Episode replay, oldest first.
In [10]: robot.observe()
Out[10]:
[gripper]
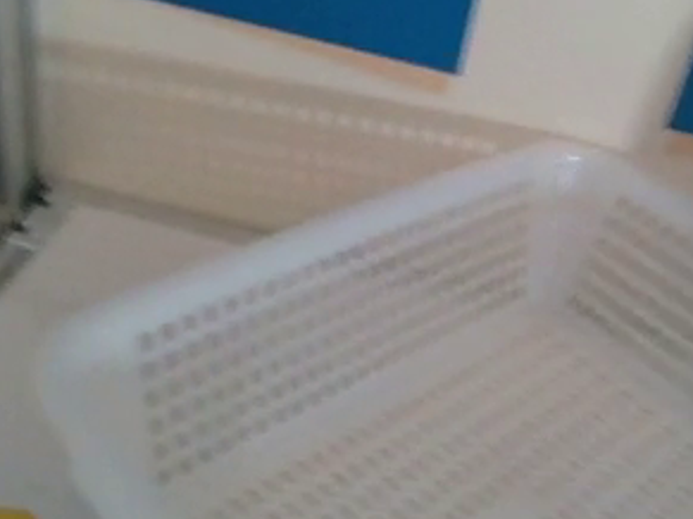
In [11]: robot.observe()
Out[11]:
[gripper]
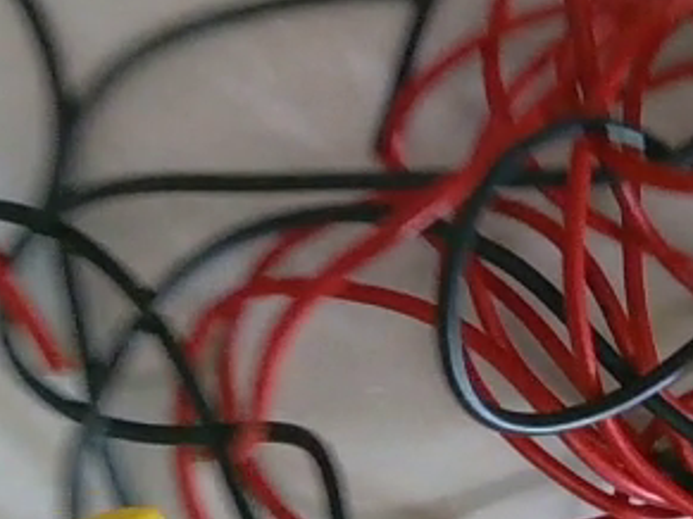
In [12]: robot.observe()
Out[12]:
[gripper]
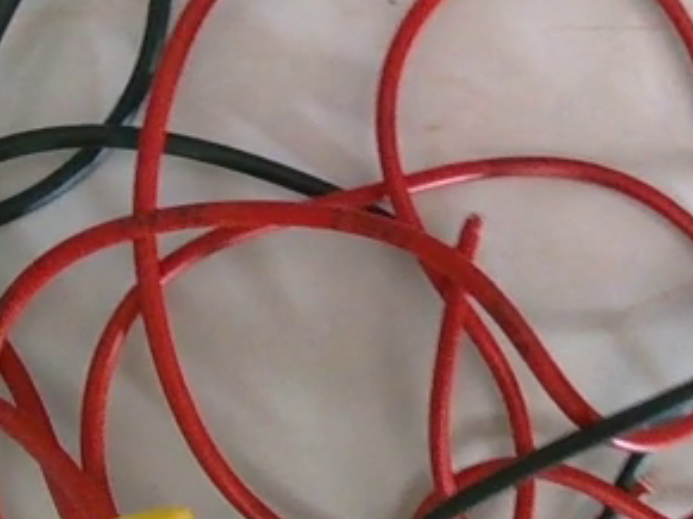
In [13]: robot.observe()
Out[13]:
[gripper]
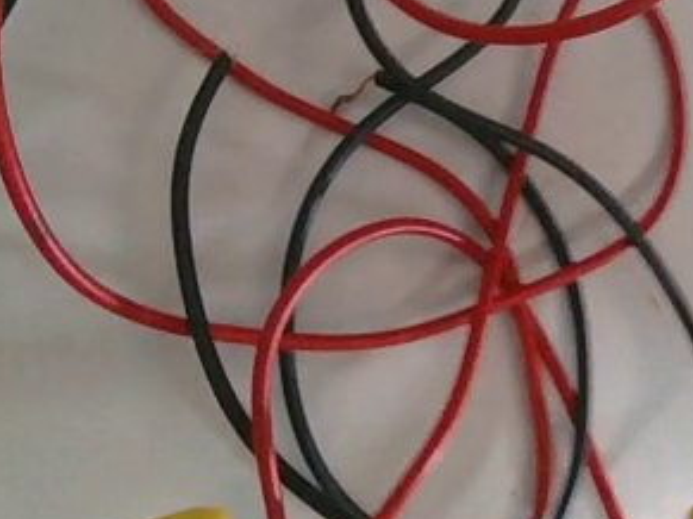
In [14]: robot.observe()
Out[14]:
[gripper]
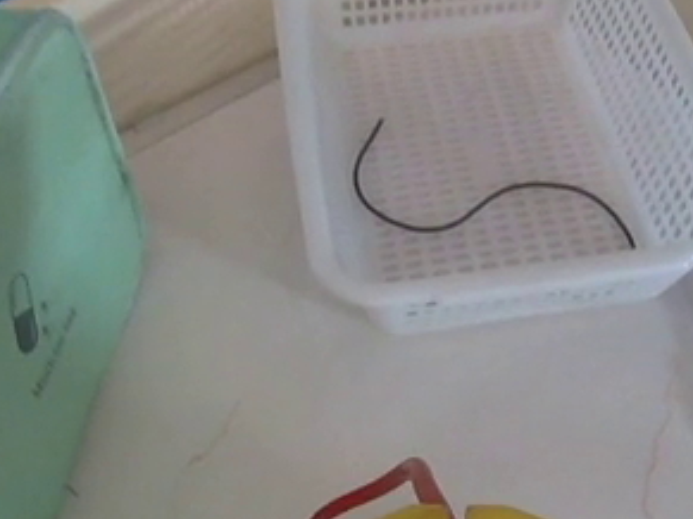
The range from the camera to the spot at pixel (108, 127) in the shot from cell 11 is 165 millimeters.
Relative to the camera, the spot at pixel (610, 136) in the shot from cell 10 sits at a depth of 538 millimeters.
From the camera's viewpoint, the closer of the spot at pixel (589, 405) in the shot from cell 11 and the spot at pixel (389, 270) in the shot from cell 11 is the spot at pixel (589, 405) in the shot from cell 11.
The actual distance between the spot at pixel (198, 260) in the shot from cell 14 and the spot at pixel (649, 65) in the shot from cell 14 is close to 331 millimeters.
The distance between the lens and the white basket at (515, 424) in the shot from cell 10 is 494 millimeters.
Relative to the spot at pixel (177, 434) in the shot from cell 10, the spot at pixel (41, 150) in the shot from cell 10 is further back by 214 millimeters.
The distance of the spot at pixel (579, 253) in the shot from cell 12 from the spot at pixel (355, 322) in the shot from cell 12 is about 39 millimeters.
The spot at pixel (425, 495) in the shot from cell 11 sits 174 millimeters from the camera.
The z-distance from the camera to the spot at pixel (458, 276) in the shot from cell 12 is 138 millimeters.
